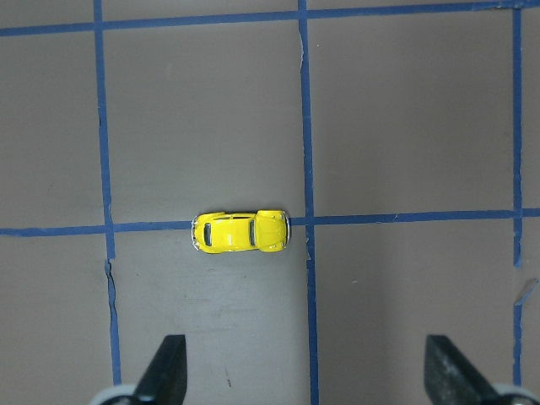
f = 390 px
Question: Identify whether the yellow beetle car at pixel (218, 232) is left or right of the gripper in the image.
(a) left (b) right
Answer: a

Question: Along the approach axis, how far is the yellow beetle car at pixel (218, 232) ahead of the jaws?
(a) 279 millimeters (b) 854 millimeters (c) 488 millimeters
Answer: a

